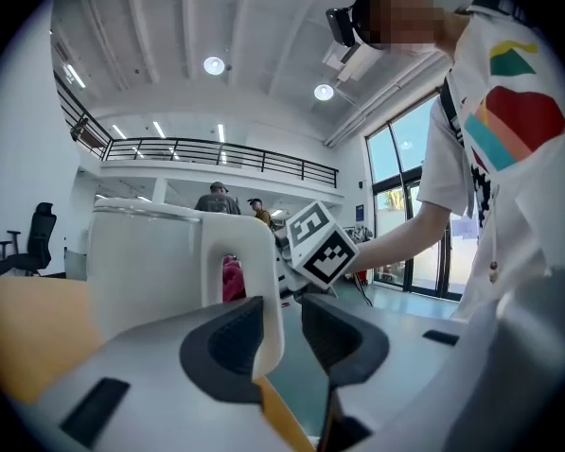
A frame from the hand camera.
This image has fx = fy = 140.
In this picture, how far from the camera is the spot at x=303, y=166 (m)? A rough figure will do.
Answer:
4.49 m
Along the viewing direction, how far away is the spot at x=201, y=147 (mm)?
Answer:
3585 mm
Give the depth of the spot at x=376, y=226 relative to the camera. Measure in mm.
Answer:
3626 mm
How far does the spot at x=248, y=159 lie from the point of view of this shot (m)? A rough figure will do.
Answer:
4.07 m
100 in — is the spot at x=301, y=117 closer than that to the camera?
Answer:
no
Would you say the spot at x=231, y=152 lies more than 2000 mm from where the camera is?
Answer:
yes
